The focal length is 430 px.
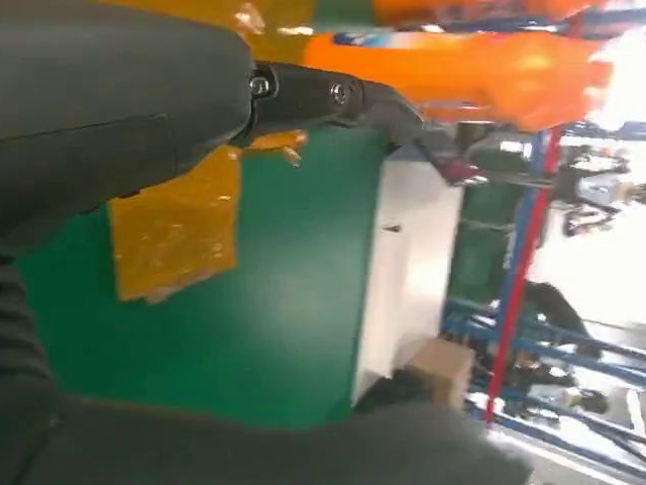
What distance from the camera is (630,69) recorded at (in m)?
0.323

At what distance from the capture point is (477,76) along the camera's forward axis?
13.93 inches

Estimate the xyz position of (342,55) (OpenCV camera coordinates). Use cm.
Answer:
(1.9, -17.9, 41.2)

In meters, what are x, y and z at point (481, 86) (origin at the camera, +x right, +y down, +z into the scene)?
(0.132, -0.129, 0.357)

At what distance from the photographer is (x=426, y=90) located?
1.250ft

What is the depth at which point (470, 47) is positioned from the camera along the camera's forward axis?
0.356 meters

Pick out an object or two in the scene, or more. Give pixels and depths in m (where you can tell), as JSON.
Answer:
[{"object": "bottles", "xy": [463, 72], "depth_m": 0.359}, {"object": "sheet", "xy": [176, 222]}]

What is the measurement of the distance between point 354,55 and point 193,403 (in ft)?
1.180

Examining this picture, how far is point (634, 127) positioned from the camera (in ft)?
6.694

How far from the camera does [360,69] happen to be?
40.2 centimetres

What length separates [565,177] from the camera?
11.643ft

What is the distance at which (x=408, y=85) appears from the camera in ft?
1.264

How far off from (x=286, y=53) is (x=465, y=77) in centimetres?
16.8
